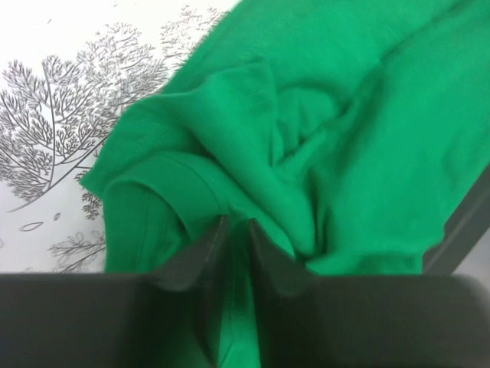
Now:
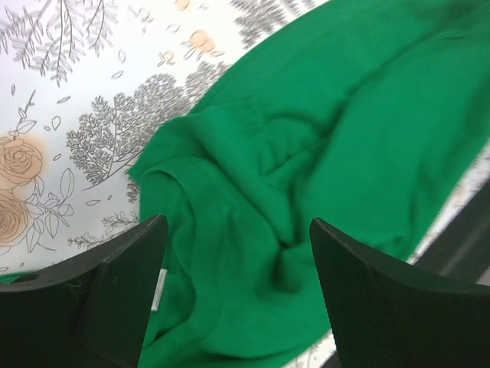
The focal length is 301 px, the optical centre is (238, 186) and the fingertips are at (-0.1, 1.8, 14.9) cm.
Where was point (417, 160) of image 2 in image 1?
[445, 146]
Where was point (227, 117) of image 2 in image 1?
[226, 89]
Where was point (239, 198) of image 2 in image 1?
[244, 203]
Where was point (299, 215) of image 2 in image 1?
[329, 218]
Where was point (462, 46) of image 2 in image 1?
out of view
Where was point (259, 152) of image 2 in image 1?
[269, 137]
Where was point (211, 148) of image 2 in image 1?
[206, 137]
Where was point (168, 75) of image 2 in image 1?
[129, 23]
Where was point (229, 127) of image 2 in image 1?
[229, 104]
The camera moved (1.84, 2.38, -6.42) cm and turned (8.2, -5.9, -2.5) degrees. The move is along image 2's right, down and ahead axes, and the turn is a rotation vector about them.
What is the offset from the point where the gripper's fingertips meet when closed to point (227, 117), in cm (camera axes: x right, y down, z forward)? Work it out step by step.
Same point in image 1: (226, 89)
Lens distortion: small
With the camera's turn undone = (226, 89) rotated by (-8.2, 5.9, 2.5) degrees = (260, 135)
Disparity in x = 260 − 227 = 33 px
Pixels from centre = 260 − 238 = 22 px
Depth = (focal length × move right − pixels from centre × move ahead) / disparity = (301 × 1.84 − 22 × (-6.42)) / 33 = (553.84 − (-141.24)) / 33 = 695.08 / 33 = 21.1 cm
Right of the camera = (x − centre x) × depth / focal length = (227 − 238) × 21.1 / 301 = -0.8 cm
Down from the camera = (y − centre y) × depth / focal length = (117 − 186) × 21.1 / 301 = -4.8 cm
From the fingertips = (right, down, depth) − fingertips = (-0.8, -4.8, 21.1) − (-0.1, 1.8, 14.9) = (-0.7, -6.6, 6.2) cm
Between the fingers? no
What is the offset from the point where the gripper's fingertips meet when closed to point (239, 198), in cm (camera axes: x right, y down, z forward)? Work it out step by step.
Same point in image 1: (244, 203)
Lens distortion: small
With the camera's turn undone = (244, 203) rotated by (-8.2, 5.9, 2.5) degrees = (274, 248)
Disparity in y = 248 − 198 = 50 px
Pixels from centre = 248 − 186 = 62 px
Depth = (focal length × move down − pixels from centre × move ahead) / disparity = (301 × 2.38 − 62 × (-6.42)) / 50 = (716.38 − (-398.04)) / 50 = 1114.42 / 50 = 22.3 cm
Right of the camera = (x − centre x) × depth / focal length = (239 − 238) × 22.3 / 301 = 0.1 cm
Down from the camera = (y − centre y) × depth / focal length = (198 − 186) × 22.3 / 301 = 0.9 cm
From the fingertips = (right, down, depth) − fingertips = (0.1, 0.9, 22.3) − (-0.1, 1.8, 14.9) = (0.2, -0.9, 7.4) cm
Between the fingers? no
